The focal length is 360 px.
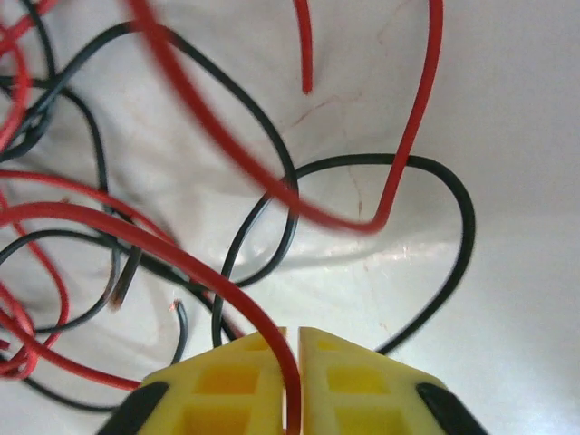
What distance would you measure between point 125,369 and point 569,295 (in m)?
0.187

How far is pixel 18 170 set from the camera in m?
0.138

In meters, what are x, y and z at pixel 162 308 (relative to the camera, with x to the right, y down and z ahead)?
(-0.054, 0.039, 0.153)

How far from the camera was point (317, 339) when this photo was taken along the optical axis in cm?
8.3

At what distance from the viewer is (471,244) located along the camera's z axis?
0.374 ft

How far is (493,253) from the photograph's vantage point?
11.4 centimetres

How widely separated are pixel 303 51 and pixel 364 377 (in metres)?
0.087

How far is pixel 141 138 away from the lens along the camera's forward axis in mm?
125

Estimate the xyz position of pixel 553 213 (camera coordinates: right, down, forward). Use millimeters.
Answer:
(80, -1, 106)

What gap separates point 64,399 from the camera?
0.192 m

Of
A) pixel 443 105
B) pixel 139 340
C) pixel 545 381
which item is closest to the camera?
pixel 443 105

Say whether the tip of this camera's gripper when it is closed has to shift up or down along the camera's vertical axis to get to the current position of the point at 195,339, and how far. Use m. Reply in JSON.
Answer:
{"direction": "down", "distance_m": 0.020}

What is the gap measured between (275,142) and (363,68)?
0.112ft

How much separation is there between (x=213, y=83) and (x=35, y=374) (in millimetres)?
186

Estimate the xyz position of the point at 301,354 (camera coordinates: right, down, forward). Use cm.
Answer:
(0.3, 2.9, 7.5)

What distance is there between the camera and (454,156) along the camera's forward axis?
10.6 cm

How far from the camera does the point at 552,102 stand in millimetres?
95

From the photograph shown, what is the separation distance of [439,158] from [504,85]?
0.025 metres

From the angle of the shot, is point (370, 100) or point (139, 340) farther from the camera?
point (139, 340)

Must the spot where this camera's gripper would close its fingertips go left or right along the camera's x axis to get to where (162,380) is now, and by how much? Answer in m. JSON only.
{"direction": "left", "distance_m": 0.025}

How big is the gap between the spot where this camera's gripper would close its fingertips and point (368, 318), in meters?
0.049

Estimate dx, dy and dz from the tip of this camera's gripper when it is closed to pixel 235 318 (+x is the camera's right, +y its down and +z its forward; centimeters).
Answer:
(-2.3, 0.8, 5.2)

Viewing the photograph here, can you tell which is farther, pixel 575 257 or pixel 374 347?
pixel 374 347

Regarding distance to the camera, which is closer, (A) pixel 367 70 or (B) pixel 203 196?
(A) pixel 367 70

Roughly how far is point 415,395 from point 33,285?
6.86 inches

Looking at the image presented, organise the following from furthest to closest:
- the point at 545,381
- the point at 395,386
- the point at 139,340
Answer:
1. the point at 139,340
2. the point at 545,381
3. the point at 395,386

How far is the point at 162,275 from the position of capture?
0.143 m
